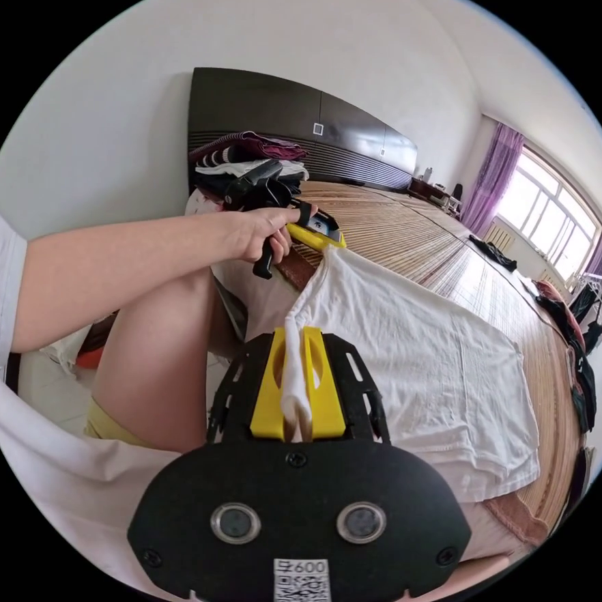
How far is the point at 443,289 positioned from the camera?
0.429 m

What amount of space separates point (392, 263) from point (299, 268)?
0.893 feet

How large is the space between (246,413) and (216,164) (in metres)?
0.798

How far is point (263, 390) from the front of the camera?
0.071 metres

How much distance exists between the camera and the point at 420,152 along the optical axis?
5.573ft

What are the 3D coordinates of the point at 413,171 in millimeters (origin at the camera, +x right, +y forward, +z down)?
(1399, 1836, -1611)

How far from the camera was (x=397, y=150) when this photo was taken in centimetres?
144.1

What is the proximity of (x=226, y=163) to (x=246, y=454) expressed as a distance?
75.3 cm

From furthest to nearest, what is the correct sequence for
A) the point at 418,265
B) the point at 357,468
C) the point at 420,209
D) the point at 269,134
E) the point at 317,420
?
the point at 420,209
the point at 269,134
the point at 418,265
the point at 317,420
the point at 357,468

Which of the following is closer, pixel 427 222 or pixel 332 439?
pixel 332 439

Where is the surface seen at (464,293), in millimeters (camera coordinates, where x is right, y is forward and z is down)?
(495, 457, -27)

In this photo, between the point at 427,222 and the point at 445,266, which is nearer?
the point at 445,266

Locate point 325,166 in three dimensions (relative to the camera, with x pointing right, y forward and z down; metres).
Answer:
(0.169, 1.129, -0.924)

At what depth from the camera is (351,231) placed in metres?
0.542

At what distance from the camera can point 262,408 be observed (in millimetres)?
64

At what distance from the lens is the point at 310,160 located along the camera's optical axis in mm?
1040

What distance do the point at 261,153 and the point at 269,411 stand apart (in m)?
0.690

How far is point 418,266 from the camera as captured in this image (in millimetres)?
481

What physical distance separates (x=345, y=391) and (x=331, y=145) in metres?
1.475

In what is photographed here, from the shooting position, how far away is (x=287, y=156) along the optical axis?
590 mm

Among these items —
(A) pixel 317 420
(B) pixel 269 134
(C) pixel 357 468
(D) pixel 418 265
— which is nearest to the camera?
(C) pixel 357 468

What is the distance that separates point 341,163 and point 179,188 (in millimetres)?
1105

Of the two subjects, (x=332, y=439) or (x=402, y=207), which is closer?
(x=332, y=439)
